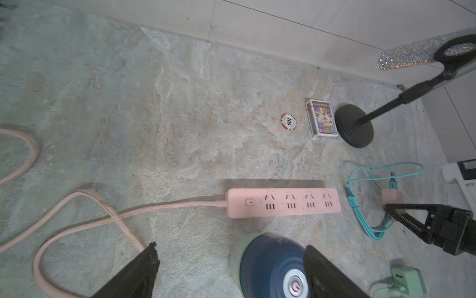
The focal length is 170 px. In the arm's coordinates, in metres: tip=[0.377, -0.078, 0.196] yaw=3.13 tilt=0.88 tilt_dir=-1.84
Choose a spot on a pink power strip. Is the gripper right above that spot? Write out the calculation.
Pink power strip: pixel (248, 202)
Spot straight below the gripper: (196, 235)
Offset right in the image ≈ 0.074 m
Offset up in the image ≈ 0.046 m
Image right, in the arm's axes = (cos(yaw), sin(yaw)) = (cos(3.13), sin(3.13)) = (-1.000, 0.012)
Image up, in the arm's axes = (-sin(yaw), cos(yaw)) = (-0.012, -1.000)
Move = offset right * image right + offset up * image up = 0.074 * (-1.000, 0.012) + 0.046 * (-0.012, -1.000) = (-0.075, -0.045) m
Goal = tip + move = (0.377, -0.078) + (-0.075, -0.045) = (0.302, -0.123) m
Length of the move = sqrt((-0.075)^2 + (-0.045)^2) = 0.087 m
Lined up (within 0.02 m)? 0.087 >= 0.02, so no
